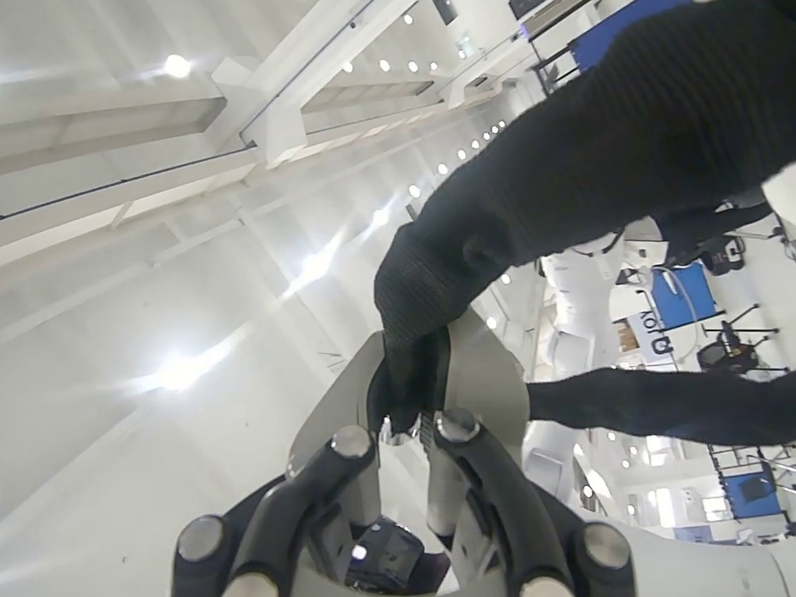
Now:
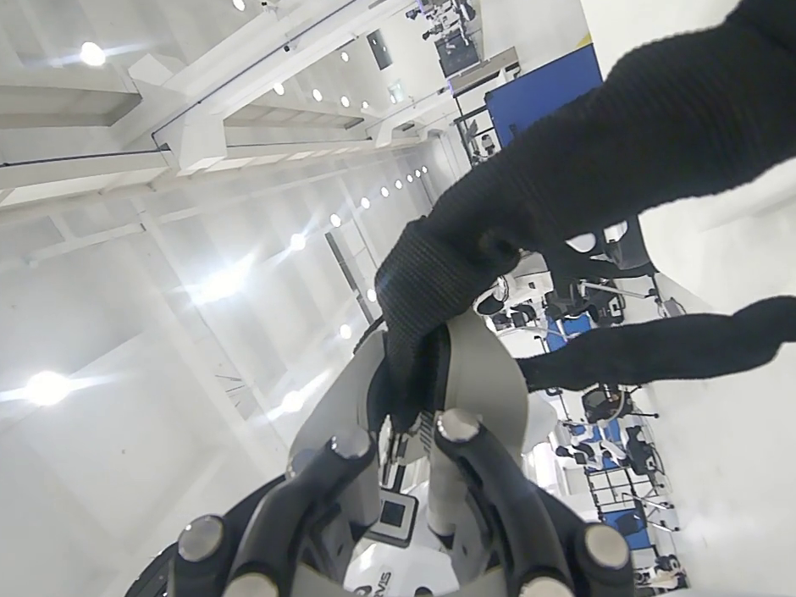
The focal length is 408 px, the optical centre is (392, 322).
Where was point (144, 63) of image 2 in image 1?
[224, 66]
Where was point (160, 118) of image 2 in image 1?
[245, 117]
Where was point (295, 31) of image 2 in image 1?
[359, 6]
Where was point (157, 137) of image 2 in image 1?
[244, 136]
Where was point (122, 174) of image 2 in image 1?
[217, 175]
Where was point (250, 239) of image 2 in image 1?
[336, 220]
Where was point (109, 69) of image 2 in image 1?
[194, 78]
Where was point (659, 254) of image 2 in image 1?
[778, 197]
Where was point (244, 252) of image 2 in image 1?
[331, 234]
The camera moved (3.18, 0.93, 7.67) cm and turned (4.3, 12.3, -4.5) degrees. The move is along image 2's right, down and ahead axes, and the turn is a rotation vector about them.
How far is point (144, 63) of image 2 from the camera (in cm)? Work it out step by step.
Same point in image 1: (224, 66)
Lens distortion: too large to triangulate
Estimated depth ≈ 484.1 cm
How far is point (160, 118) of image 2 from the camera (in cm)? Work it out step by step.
Same point in image 1: (245, 117)
Lens distortion: too large to triangulate
Estimated depth ≈ 510.6 cm
